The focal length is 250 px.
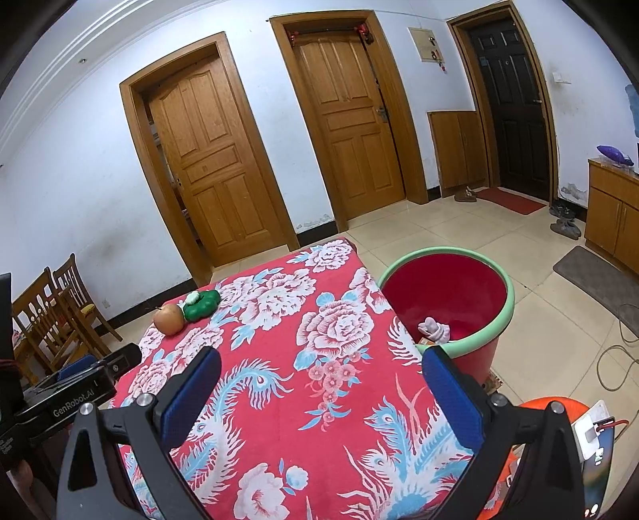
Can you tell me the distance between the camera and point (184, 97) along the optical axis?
4.791 feet

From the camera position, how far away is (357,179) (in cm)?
218.6

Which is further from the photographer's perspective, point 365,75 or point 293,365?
point 365,75

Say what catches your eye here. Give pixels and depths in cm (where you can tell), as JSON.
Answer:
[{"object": "apple", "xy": [169, 319], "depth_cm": 42.6}, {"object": "orange stool", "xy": [542, 403]}]

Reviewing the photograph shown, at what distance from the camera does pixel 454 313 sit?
489 mm

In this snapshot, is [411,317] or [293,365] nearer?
[293,365]

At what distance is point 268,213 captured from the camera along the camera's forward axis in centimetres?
208.5

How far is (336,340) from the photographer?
1.055ft

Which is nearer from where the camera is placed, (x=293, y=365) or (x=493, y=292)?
(x=293, y=365)

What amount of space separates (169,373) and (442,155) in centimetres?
258.5

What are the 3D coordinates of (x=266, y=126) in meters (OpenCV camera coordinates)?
(-0.411, -1.153, 1.575)

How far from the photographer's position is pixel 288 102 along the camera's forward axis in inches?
59.95

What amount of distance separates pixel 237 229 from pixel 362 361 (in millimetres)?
2112

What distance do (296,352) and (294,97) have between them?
191.9 centimetres

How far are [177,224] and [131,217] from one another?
44.1 centimetres

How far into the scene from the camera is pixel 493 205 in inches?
70.01

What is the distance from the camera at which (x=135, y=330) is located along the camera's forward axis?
174.0cm

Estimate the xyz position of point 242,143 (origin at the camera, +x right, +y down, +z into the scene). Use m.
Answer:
(-0.653, -1.129, 1.755)
